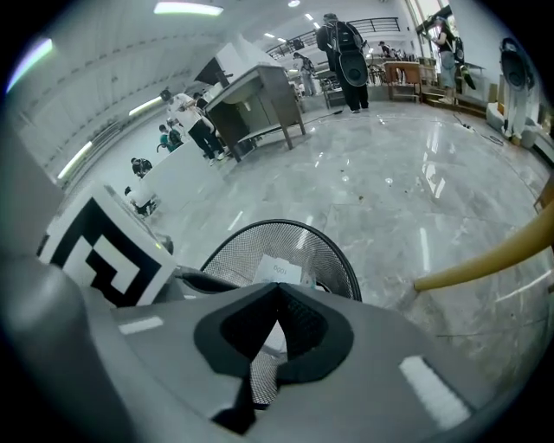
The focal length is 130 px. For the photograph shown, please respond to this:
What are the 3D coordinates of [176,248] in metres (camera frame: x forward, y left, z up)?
(0.799, 0.760, -0.218)

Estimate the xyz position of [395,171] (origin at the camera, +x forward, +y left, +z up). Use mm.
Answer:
(487, -552, 227)

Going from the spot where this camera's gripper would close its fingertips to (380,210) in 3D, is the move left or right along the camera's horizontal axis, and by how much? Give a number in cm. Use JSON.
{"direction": "right", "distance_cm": 37.3}

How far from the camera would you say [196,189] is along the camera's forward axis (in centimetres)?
144.3

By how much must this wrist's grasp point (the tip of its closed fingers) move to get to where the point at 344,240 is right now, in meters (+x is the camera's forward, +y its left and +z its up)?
(0.295, -0.220, -0.016)

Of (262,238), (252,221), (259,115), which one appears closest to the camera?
(262,238)

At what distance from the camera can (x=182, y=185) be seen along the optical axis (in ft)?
4.249

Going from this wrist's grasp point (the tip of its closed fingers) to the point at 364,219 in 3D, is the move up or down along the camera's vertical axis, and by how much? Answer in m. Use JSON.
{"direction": "up", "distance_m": 0.052}

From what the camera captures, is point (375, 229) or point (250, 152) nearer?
point (375, 229)

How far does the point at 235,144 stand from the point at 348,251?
1.628 meters

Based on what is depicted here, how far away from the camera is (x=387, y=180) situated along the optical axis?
47.8cm

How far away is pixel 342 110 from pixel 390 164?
1922 millimetres

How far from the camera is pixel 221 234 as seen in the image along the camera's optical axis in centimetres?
67.7

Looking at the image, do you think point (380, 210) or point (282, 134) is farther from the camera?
point (282, 134)

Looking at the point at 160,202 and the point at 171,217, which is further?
the point at 171,217

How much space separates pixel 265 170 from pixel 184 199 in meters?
1.073

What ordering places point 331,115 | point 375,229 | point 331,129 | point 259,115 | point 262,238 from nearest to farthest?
point 262,238 < point 375,229 < point 331,129 < point 259,115 < point 331,115

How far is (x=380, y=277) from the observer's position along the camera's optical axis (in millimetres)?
287

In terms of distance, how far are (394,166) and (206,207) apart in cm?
131.3

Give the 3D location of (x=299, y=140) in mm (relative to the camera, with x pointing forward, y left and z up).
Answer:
(1202, -202, 795)

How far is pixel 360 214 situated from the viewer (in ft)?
1.429

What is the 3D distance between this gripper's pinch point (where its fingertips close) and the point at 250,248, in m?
0.133

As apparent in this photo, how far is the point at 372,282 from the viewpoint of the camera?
28.8 cm

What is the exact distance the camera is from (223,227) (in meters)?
0.711

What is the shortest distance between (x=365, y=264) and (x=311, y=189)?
0.425 m

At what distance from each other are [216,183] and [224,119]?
2.501 feet

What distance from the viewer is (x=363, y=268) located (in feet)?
1.059
